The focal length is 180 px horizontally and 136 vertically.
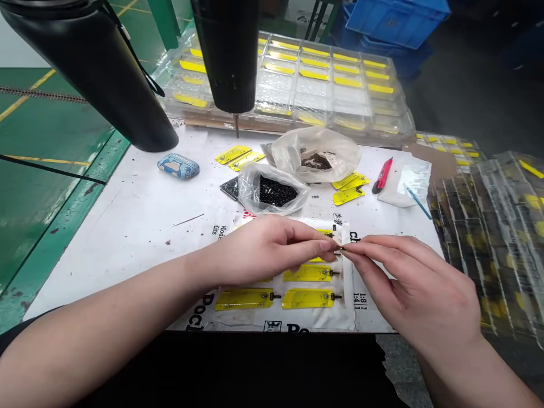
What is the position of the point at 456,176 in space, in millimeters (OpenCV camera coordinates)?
(443, -87, 423)

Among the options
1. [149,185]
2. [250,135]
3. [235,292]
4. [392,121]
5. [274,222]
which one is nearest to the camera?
[274,222]

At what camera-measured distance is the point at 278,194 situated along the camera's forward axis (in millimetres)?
323

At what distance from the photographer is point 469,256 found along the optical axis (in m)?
0.377

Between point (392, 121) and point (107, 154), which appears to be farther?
point (392, 121)

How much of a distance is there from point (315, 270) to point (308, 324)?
0.300 ft

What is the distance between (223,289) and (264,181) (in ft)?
0.768

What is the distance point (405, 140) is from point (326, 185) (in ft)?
0.797

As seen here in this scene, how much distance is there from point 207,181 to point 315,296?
30.3cm

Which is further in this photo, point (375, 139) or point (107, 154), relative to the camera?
point (375, 139)

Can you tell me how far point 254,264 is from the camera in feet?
0.522

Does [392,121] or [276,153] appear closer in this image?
[276,153]

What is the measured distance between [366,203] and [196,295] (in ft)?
1.104

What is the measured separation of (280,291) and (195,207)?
8.55 inches

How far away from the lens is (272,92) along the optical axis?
0.372m

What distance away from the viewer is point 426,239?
335 mm

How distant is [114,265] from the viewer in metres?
0.252

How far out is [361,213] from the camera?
34.1 cm

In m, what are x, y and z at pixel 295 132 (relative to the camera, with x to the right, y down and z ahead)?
(0.042, -0.170, 0.317)

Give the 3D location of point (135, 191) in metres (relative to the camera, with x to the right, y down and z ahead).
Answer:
(-0.228, -0.027, 0.295)

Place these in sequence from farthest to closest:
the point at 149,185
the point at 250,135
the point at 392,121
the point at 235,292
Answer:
the point at 392,121, the point at 250,135, the point at 149,185, the point at 235,292

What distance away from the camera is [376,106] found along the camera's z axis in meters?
0.443

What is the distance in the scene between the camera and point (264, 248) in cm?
16.5
